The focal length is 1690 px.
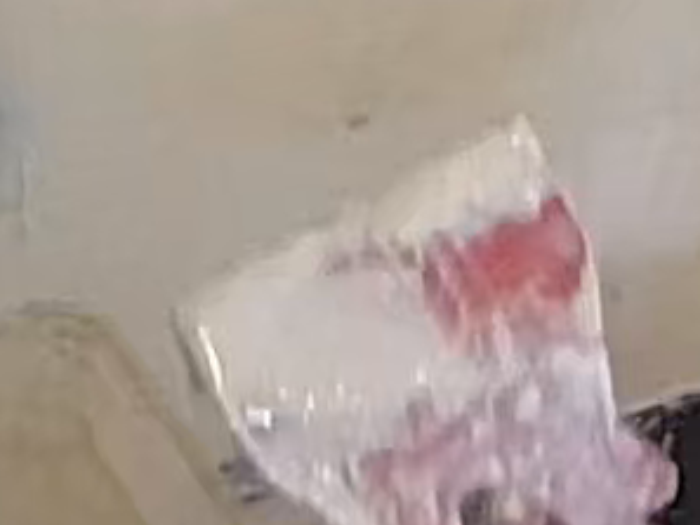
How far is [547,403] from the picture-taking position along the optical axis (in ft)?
1.436

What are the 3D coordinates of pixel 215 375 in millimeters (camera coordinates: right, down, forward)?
(-31, 26, 389)

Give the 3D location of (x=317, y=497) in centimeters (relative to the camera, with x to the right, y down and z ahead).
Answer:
(-0.8, 5.5, 39.3)

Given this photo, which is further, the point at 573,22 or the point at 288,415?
the point at 573,22

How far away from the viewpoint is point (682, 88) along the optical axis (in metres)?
0.922

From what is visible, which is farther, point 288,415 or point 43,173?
point 43,173

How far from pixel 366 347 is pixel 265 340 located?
2.9 centimetres

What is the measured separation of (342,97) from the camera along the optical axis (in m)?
0.813

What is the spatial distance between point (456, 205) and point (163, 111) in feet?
1.220

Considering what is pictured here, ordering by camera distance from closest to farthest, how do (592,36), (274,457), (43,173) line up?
(274,457)
(43,173)
(592,36)

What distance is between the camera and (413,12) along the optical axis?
2.623ft

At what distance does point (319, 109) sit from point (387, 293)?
1.322 ft

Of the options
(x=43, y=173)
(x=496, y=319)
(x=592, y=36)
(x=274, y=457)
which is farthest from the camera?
(x=592, y=36)

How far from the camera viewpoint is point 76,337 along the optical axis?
519 mm

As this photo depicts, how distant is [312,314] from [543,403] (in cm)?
7.2

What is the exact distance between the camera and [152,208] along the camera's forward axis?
2.648ft

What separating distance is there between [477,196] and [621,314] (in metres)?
0.694

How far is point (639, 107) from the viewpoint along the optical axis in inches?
35.67

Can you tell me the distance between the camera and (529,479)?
42.6 centimetres

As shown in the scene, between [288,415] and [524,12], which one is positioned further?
[524,12]

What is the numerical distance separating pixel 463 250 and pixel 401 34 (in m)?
0.386

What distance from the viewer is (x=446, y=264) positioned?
43.0 cm

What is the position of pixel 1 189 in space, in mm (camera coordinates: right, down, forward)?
(-158, -33, 757)
